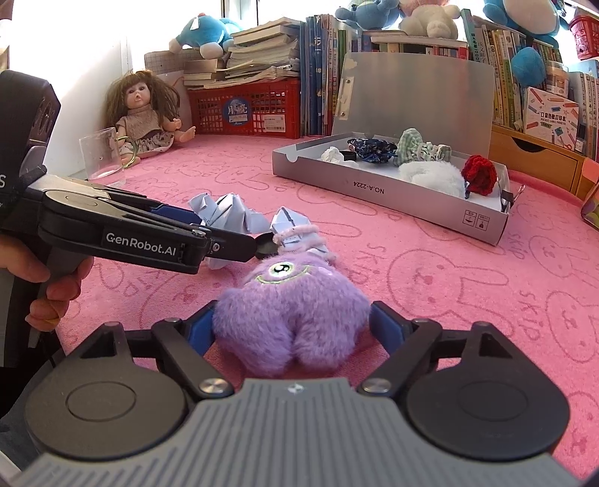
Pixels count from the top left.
Estimate how far from the lens the spot at (x=265, y=290) is.
Roughly 12.2 cm

Along the viewing direction, how far away is the spot at (x=143, y=119)?
Roughly 55.6 cm

Give me the depth of the spot at (x=522, y=127).
Roughly 39.1 cm

Could you estimate how far the spot at (x=338, y=138) is from the camera?
Roughly 48.6 cm

At what distance from the camera does the spot at (x=276, y=236) appear?
Roughly 20.2 cm

Which sits in front relative to the camera, the spot at (x=367, y=107) or the spot at (x=529, y=238)?
The spot at (x=529, y=238)

What distance is there between the spot at (x=276, y=236) and the spot at (x=265, y=290)?
Roughly 8.3 cm

